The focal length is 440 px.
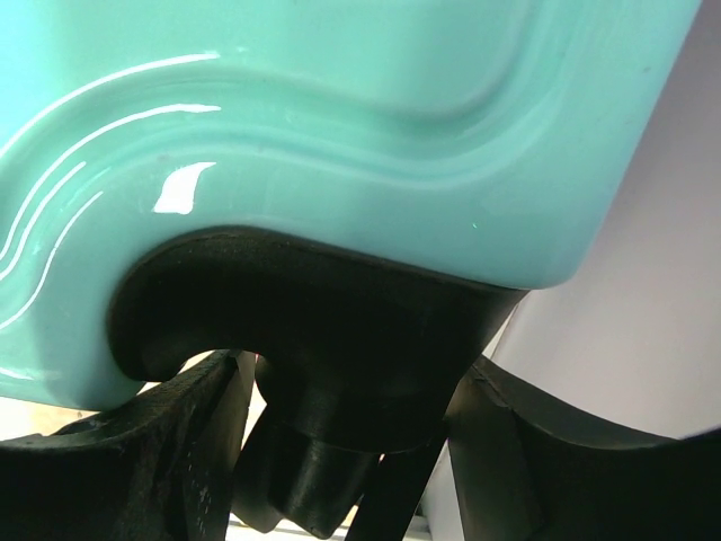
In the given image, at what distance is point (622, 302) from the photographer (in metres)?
0.313

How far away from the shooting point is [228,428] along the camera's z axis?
98 millimetres

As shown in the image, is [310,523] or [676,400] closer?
[310,523]

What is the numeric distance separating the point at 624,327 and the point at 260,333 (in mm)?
308

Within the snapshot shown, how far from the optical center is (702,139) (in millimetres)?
281

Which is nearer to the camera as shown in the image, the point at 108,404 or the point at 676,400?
the point at 108,404

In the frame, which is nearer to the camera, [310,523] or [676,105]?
[310,523]

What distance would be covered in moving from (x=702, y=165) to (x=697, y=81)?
0.178ft

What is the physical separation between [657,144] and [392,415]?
1.018 feet

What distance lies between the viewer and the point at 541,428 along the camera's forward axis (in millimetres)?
67

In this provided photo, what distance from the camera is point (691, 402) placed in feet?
0.871

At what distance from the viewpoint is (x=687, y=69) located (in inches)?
11.21

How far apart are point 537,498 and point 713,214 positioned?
0.962ft

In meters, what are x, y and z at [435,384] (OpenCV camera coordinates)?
(0.015, 0.022, 0.089)

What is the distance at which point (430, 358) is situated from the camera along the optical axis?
0.085 meters

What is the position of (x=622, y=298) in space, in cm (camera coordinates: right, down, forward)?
(18.8, 1.7, 31.3)

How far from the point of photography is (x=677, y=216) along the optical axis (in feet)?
0.945
